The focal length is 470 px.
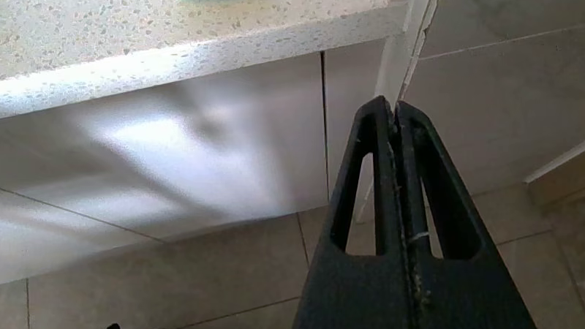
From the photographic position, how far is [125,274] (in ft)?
3.945

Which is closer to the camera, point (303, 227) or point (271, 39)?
point (271, 39)

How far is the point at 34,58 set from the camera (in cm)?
31.1

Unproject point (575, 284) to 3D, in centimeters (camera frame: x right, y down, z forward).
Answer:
(70.8, 30.2, 111.8)

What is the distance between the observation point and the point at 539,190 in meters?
1.171

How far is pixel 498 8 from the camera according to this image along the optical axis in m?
0.292

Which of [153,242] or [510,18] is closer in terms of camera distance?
[510,18]

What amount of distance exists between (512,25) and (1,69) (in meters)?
0.344

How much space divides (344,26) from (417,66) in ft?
0.279

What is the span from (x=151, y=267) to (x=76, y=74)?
95.8 cm

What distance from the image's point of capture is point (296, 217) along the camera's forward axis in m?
1.200

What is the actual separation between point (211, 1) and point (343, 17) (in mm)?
86

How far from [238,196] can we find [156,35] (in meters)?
0.584

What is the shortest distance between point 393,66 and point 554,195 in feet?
3.032

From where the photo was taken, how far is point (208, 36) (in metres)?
0.302

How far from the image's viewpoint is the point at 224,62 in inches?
12.92

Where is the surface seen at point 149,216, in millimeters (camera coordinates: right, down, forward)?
(-250, 91, 877)

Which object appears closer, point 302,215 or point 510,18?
point 510,18

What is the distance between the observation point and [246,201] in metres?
0.928

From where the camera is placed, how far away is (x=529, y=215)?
1177 mm

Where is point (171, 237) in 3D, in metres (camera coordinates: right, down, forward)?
(-0.273, 0.165, 1.129)
